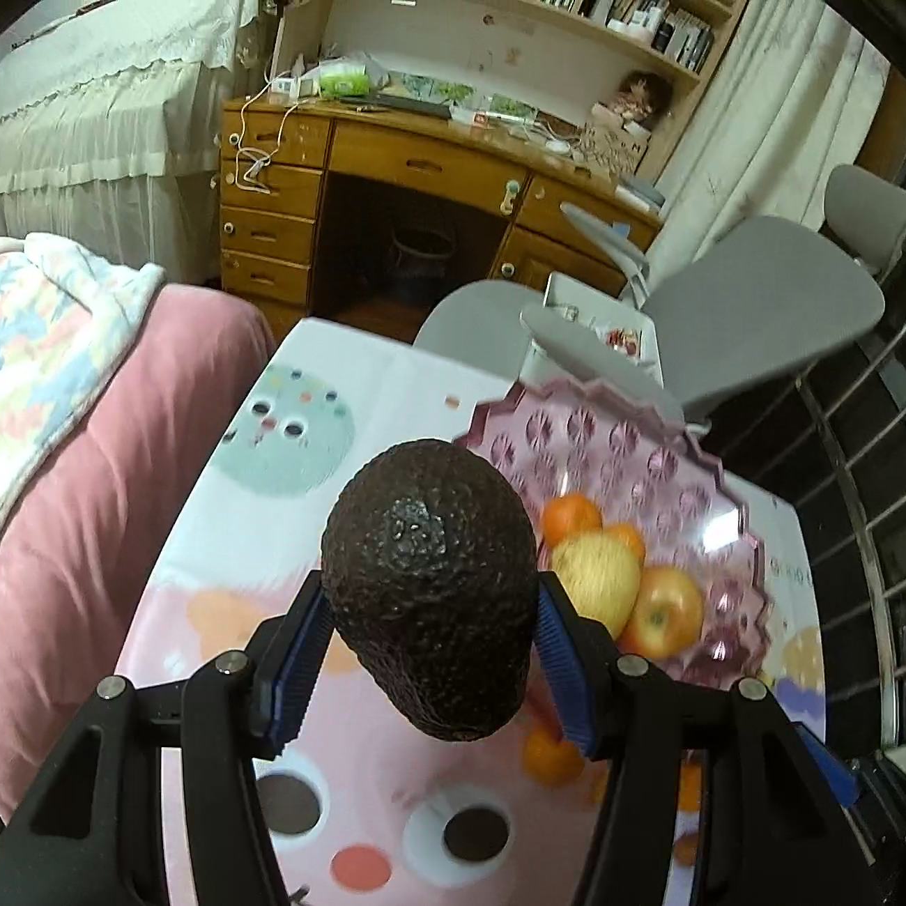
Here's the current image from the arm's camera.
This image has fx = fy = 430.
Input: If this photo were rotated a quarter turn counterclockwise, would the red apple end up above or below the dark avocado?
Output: above
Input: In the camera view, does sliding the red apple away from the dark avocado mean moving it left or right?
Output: right
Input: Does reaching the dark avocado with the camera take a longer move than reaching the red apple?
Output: no
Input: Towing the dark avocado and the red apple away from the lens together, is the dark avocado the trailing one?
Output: yes
